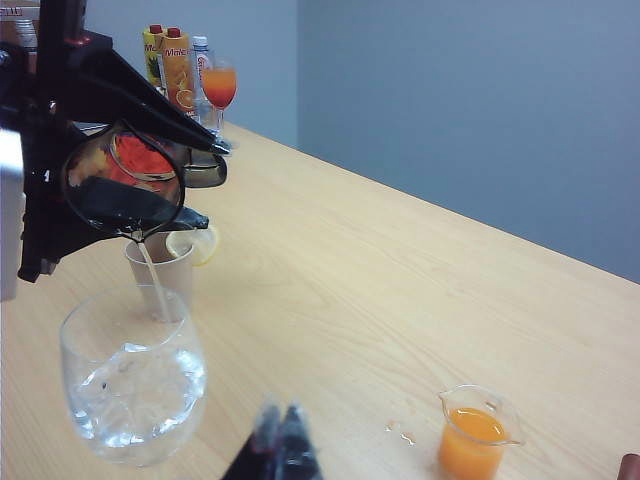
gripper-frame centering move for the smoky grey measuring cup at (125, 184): 10.4cm left; 2.4cm down
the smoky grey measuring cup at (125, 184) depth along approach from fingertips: 16.4cm
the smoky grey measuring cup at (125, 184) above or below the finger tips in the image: above
